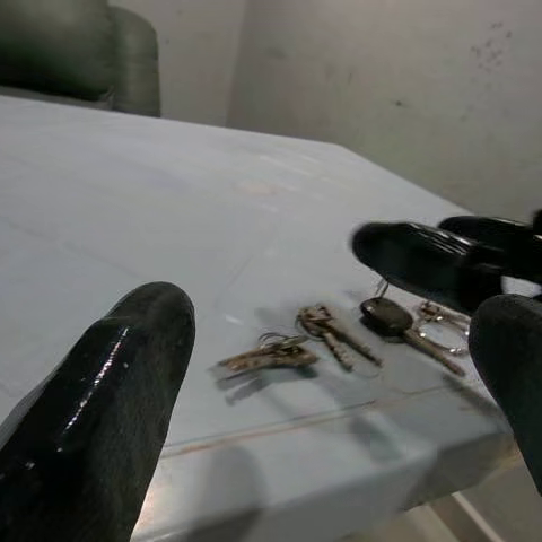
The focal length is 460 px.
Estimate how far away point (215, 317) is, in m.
0.26
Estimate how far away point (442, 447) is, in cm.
21.9
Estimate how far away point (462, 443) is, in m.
0.23
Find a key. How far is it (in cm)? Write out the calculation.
Pixel: (386, 318)
Endpoints: (363, 303), (465, 370)
Size in the image = √((465 − 363)² + (370 − 303)²) = 122 px
True size ≈ 7.6 cm
Depth = focal length × true size ÷ size in the image = 460 × 7.6 ÷ 122 = 28.7 cm
